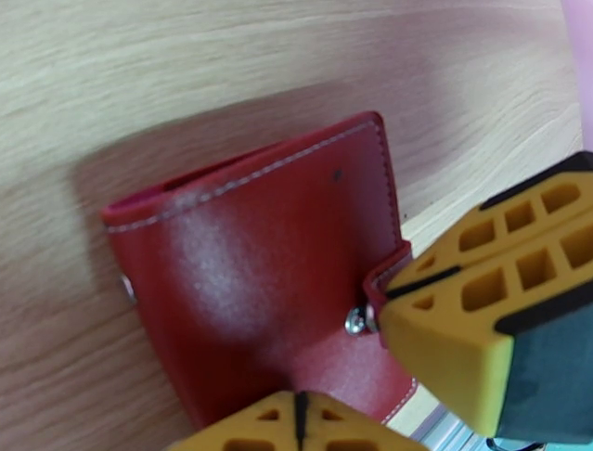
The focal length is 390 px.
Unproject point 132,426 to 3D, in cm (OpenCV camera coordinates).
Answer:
(-4.2, 5.2, 8.4)

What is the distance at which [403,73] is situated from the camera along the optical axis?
0.133 metres

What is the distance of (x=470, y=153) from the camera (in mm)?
170

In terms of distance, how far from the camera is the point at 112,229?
0.067m

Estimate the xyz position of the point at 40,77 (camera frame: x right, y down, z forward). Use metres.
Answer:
(-0.053, -0.030, 0.062)

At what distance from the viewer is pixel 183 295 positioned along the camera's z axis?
73 mm

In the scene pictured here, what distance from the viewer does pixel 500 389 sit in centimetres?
6.3

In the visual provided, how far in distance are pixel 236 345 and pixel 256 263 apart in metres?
0.019

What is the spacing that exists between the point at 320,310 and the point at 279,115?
0.051 metres

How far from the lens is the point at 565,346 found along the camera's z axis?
54 millimetres

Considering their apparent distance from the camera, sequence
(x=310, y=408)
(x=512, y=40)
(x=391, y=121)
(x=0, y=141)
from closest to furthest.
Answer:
(x=0, y=141), (x=310, y=408), (x=391, y=121), (x=512, y=40)

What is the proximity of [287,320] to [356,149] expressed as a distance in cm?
4.4

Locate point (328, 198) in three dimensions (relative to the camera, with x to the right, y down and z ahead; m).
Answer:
(0.007, -0.006, 0.090)

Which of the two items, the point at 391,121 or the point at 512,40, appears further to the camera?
the point at 512,40

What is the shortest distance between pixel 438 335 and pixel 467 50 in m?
0.152

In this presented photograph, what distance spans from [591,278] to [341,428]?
0.057 m

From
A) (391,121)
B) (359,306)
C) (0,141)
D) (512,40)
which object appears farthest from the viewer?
(512,40)

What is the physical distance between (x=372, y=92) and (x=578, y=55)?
50.6cm

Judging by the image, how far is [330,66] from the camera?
0.110 metres

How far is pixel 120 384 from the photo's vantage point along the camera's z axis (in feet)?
0.268

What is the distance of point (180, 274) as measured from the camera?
7.2 cm

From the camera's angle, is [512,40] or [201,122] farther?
[512,40]

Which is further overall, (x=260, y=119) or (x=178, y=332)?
(x=260, y=119)
